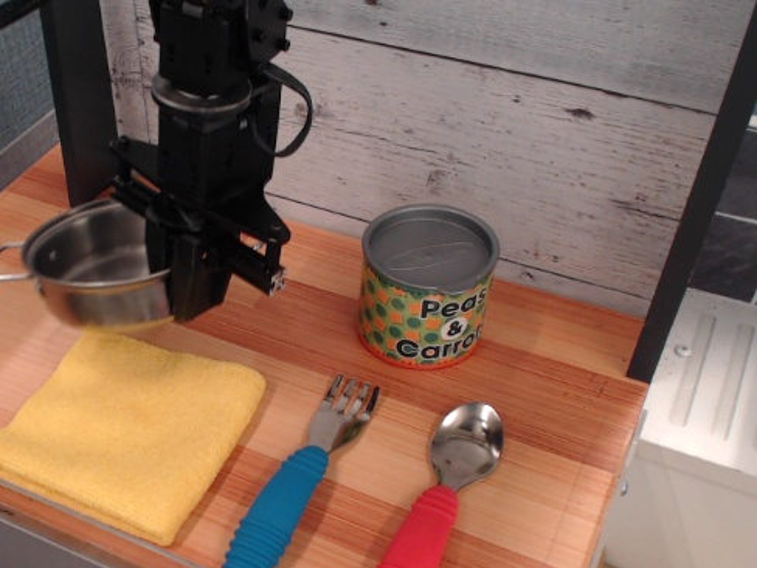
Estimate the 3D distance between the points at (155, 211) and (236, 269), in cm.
4.5
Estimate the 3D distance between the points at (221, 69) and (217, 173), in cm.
4.6
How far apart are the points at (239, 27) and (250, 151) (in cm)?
5.7
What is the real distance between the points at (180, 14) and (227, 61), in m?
0.024
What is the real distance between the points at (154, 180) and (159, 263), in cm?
3.8
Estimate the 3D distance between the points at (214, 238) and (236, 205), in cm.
1.7
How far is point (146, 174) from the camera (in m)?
0.409
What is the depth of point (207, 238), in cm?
40.0
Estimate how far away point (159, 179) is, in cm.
40.2
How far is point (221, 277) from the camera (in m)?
0.437
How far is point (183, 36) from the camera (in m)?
0.353
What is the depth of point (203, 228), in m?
0.404
